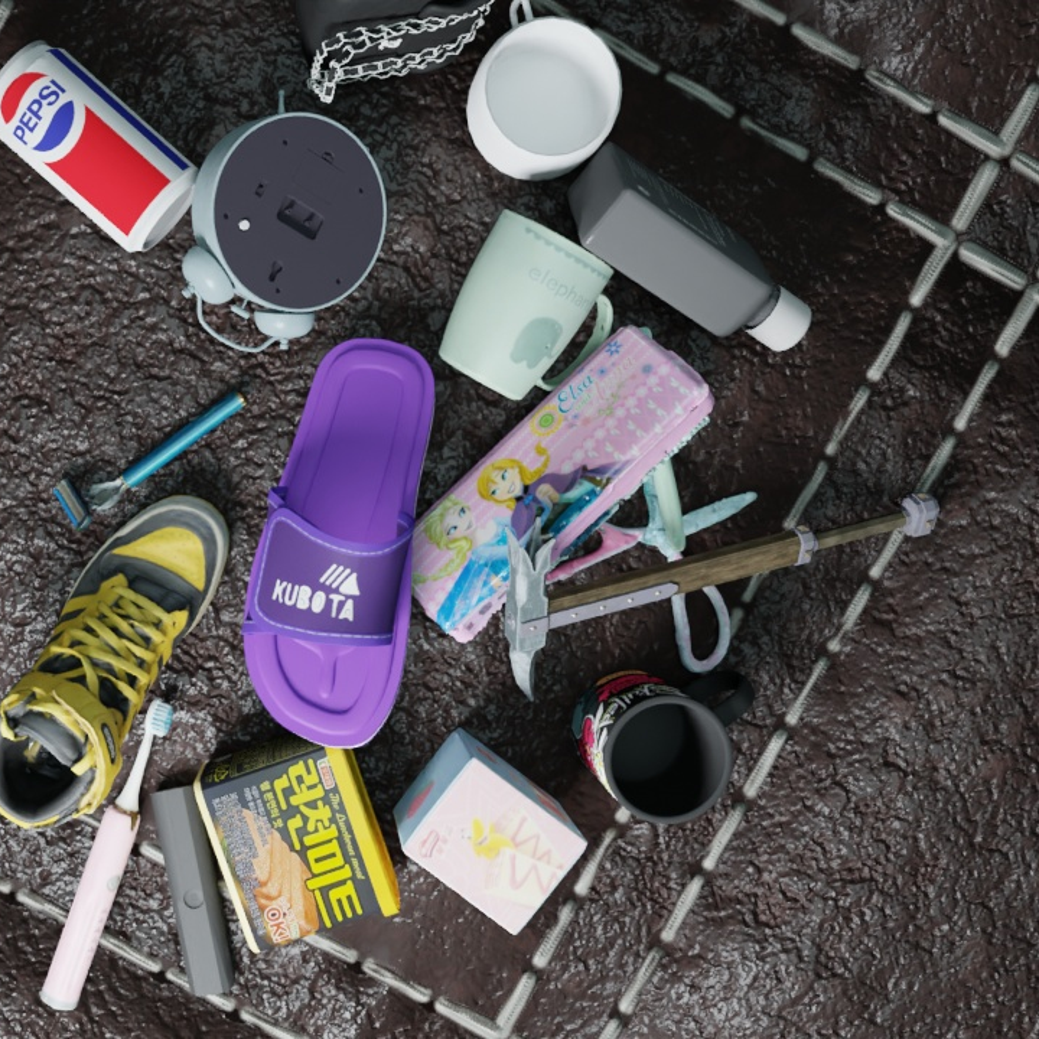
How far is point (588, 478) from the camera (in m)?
0.85
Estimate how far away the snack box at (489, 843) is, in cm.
87.8
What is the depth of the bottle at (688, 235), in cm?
85.7
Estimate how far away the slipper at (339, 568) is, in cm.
83.3
